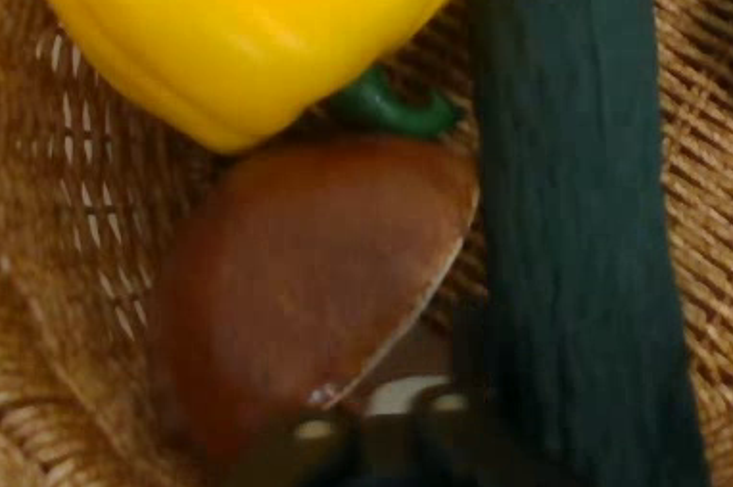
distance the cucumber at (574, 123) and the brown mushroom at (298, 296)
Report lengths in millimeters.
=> roughly 61 millimeters
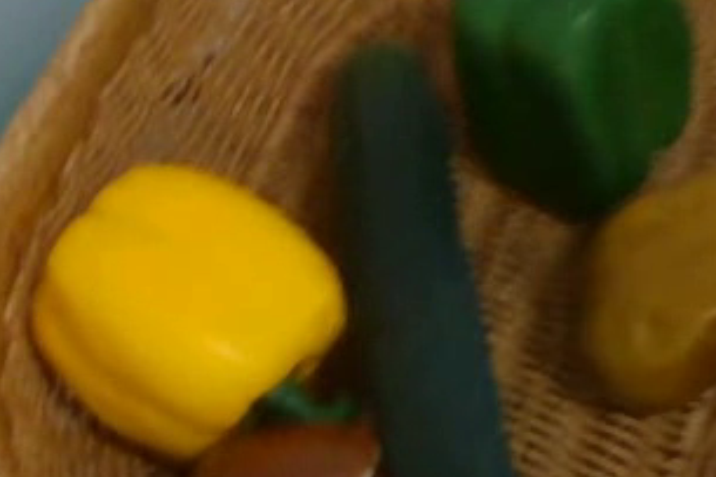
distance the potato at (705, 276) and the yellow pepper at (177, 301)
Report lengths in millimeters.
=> roughly 156 millimeters
